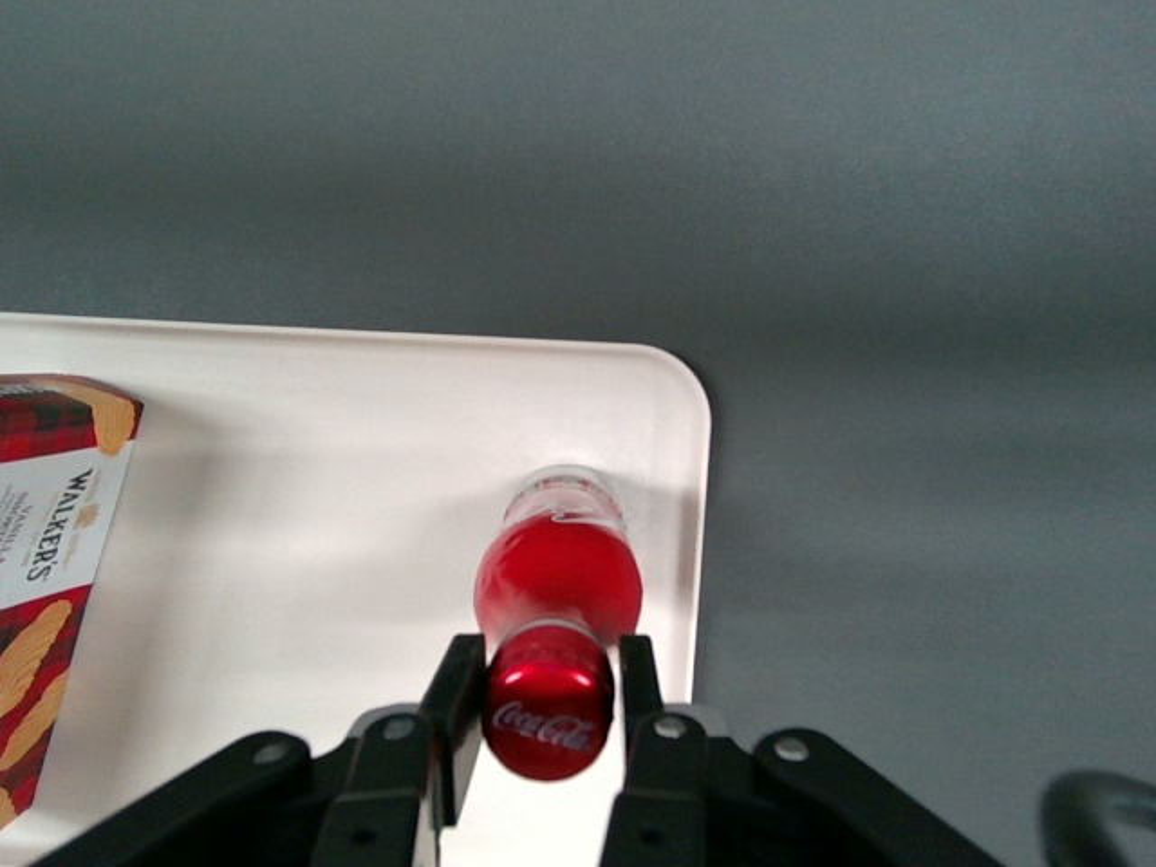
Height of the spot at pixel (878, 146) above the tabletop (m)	0.000
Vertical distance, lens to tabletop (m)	0.313
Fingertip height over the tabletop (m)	0.163
